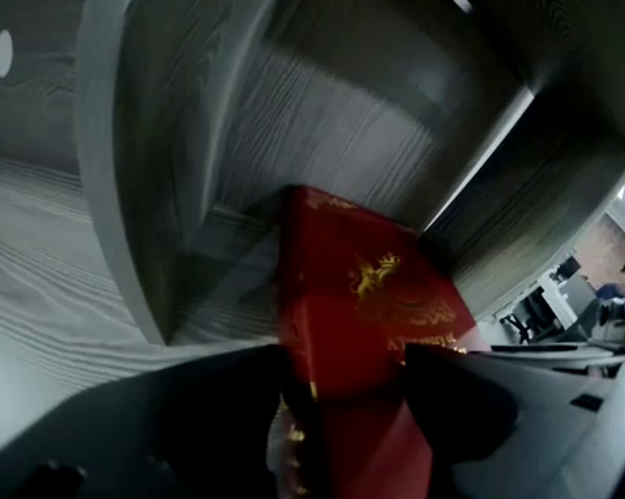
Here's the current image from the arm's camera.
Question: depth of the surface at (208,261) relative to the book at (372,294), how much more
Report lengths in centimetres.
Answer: 3.0 cm

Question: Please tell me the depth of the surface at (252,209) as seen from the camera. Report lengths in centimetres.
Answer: 19.9 cm

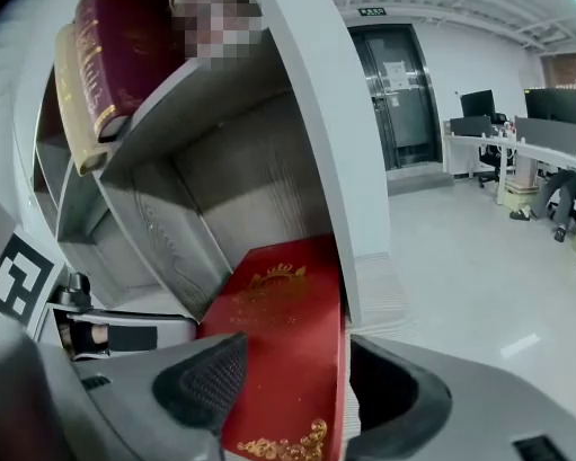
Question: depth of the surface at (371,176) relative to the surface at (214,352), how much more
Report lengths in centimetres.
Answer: 16.2 cm

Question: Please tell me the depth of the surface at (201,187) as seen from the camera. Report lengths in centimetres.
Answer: 28.8 cm

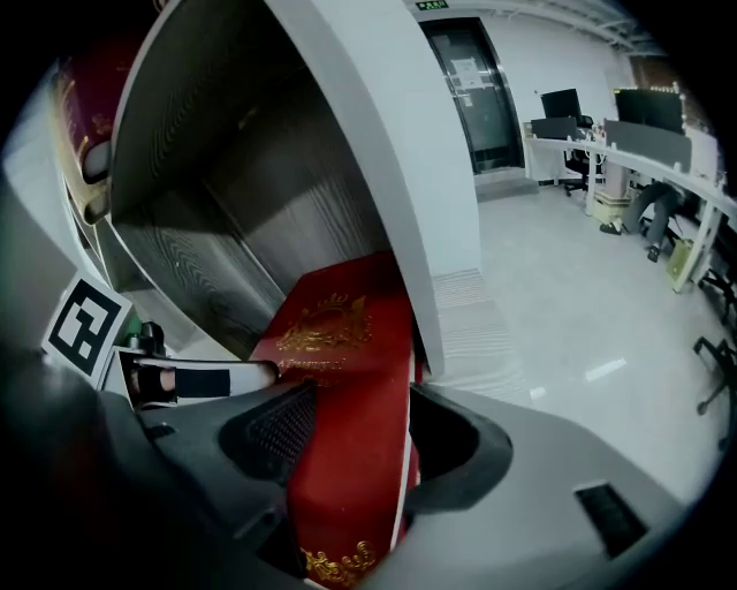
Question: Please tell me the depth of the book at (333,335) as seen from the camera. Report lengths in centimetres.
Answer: 14.0 cm

